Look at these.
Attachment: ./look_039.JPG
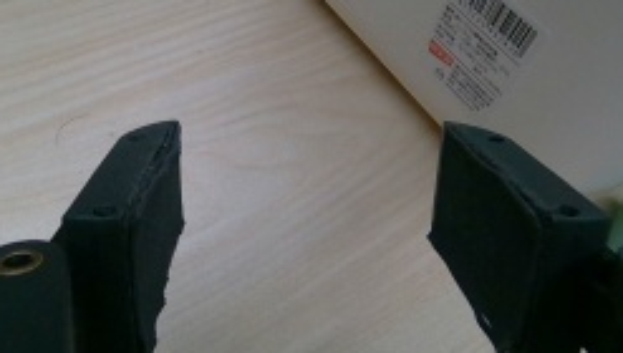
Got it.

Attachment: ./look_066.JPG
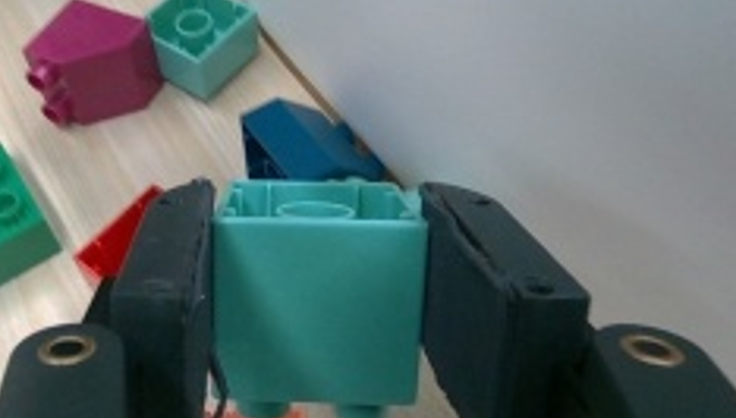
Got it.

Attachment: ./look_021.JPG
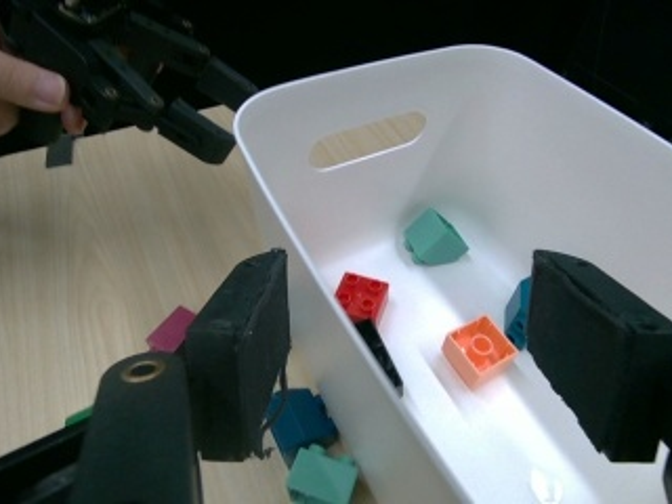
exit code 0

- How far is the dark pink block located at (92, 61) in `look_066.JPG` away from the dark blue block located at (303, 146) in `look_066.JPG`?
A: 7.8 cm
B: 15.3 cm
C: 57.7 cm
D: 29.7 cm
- A
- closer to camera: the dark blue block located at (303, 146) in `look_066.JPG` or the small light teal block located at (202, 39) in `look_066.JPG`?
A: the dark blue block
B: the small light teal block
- A
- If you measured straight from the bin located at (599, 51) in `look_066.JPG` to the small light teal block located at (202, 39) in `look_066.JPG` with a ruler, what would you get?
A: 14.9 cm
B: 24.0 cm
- A
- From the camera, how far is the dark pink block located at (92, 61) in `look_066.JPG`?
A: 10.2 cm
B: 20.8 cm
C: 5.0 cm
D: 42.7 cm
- B
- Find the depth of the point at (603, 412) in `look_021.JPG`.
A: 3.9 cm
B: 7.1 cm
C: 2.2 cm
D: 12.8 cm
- B
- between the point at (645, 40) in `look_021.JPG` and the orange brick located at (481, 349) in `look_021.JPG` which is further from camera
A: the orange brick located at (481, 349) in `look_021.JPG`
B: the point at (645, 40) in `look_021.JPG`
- B
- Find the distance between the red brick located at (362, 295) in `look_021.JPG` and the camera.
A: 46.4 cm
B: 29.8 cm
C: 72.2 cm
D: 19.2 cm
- B
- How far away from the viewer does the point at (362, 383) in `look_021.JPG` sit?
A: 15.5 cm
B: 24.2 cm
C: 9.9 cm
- A
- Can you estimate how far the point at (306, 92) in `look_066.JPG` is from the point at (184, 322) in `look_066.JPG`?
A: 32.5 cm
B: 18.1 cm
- B
